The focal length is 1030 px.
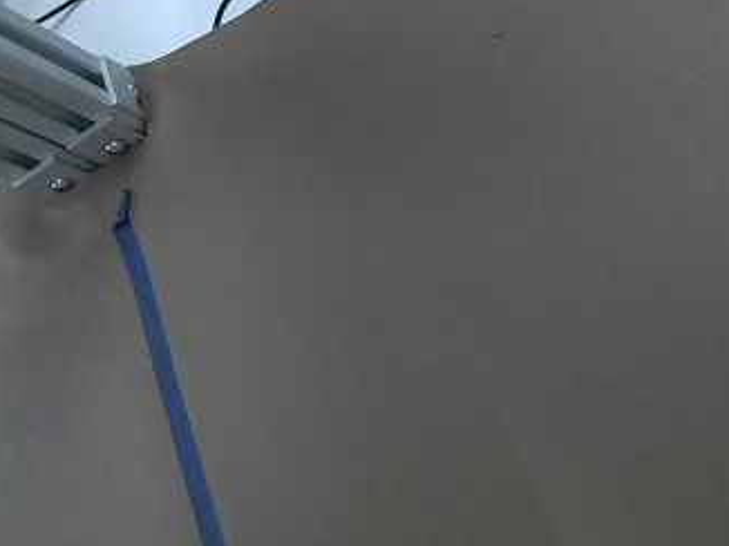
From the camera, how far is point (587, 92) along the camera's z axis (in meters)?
0.372

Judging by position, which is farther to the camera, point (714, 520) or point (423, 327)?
point (423, 327)

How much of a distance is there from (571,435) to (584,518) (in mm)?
28

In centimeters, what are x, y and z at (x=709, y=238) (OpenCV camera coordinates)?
(11.5, -1.2, 33.7)

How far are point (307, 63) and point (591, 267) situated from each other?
0.514 feet

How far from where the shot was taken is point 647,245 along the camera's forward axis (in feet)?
1.140

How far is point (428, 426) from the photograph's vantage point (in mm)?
374

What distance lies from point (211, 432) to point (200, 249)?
79 millimetres

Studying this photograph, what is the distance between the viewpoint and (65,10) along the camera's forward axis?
2.238 ft

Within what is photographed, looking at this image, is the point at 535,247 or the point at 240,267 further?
the point at 240,267

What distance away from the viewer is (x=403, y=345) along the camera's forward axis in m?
0.387

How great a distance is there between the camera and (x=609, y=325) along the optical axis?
1.140 ft

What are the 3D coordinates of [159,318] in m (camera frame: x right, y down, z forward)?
(-0.087, 0.020, 0.450)

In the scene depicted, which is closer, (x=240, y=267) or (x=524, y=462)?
(x=524, y=462)

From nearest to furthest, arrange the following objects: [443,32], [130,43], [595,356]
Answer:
1. [595,356]
2. [443,32]
3. [130,43]

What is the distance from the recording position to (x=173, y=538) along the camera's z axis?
421 mm

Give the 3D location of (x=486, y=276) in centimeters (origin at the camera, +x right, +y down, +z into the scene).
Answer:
(4.5, 0.1, 37.6)

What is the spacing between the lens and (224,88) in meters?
0.459

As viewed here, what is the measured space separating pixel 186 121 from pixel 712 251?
0.785 ft

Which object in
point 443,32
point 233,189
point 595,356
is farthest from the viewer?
point 233,189

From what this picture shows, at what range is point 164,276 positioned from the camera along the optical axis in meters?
0.454

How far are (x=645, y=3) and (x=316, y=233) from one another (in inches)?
6.01

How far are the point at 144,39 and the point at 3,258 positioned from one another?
0.637ft
